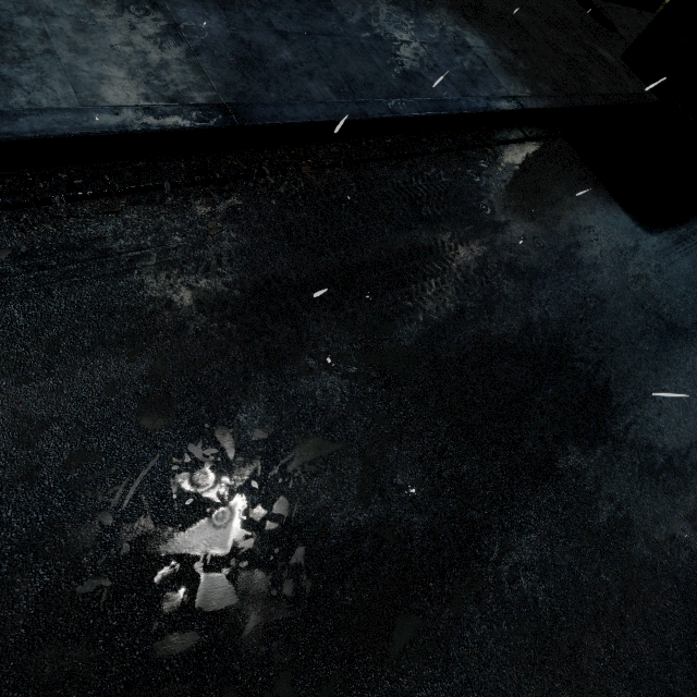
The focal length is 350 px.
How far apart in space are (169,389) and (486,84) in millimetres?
6742

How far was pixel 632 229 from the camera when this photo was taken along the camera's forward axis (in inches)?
236

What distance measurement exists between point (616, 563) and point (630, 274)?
166 inches

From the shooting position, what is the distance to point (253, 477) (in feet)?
8.35

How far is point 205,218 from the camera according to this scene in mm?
3295

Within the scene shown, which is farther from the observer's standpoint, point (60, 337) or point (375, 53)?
point (375, 53)

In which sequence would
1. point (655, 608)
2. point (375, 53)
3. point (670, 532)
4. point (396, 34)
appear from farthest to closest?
point (396, 34) > point (375, 53) > point (670, 532) > point (655, 608)

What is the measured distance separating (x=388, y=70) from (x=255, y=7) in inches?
74.0

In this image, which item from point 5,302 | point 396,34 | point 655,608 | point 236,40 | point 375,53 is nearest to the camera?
point 5,302

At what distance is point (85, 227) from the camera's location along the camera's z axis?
2885 millimetres

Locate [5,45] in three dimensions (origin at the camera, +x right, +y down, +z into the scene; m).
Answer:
(-2.97, -2.63, 3.02)

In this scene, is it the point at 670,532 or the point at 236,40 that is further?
the point at 236,40

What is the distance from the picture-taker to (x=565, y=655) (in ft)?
9.08

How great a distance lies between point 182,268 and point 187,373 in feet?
3.16

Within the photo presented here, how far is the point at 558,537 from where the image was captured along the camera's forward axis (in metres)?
3.16

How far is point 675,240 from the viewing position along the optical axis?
6391mm

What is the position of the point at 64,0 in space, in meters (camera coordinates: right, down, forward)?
(-2.81, -3.45, 3.46)

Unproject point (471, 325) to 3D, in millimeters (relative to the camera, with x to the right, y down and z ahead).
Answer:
(1358, -260, 3863)

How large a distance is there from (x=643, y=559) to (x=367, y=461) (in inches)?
116

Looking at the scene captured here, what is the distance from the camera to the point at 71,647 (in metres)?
1.92

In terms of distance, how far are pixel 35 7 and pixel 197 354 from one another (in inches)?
148

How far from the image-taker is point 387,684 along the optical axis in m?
2.31

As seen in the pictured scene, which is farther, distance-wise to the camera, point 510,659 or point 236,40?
point 236,40
